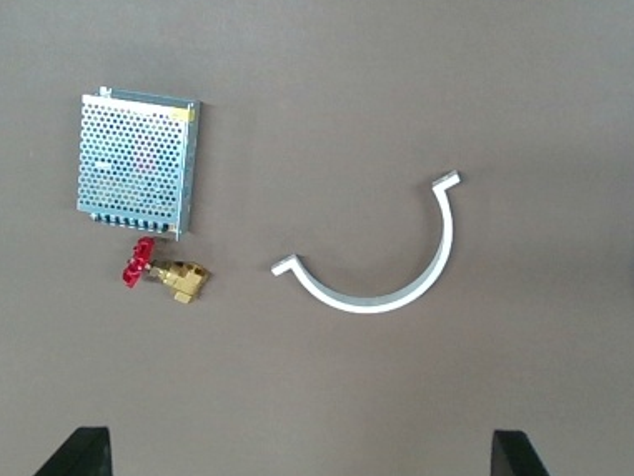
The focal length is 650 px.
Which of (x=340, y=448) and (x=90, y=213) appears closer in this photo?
(x=90, y=213)

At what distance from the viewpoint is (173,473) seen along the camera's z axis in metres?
0.72

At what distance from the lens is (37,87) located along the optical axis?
62.6 centimetres

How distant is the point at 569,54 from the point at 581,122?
0.06 meters

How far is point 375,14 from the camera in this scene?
0.58m

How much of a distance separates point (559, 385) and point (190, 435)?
0.39 meters

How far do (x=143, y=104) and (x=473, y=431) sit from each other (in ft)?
1.52

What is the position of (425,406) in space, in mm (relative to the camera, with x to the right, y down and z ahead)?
(113, 175, 669)

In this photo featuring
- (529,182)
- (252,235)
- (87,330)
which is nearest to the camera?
(529,182)

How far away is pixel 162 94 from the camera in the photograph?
61.6 cm

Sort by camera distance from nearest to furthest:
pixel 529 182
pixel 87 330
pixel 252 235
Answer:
pixel 529 182 < pixel 252 235 < pixel 87 330

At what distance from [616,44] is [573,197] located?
0.471 ft

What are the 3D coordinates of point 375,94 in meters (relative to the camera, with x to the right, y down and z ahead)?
(0.055, -0.134, 0.597)

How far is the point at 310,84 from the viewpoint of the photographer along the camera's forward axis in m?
0.60

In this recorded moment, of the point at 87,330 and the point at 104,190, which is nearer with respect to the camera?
the point at 104,190

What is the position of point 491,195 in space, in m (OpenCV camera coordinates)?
(0.167, -0.041, 0.609)

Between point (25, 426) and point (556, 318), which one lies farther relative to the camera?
point (25, 426)

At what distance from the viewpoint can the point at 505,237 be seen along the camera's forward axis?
2.025ft

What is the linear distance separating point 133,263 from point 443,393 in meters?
0.34

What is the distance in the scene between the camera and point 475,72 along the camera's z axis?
58.3 cm

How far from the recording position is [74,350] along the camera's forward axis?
691mm

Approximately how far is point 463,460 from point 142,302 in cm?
37.4

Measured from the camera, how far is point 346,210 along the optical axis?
62.6 cm
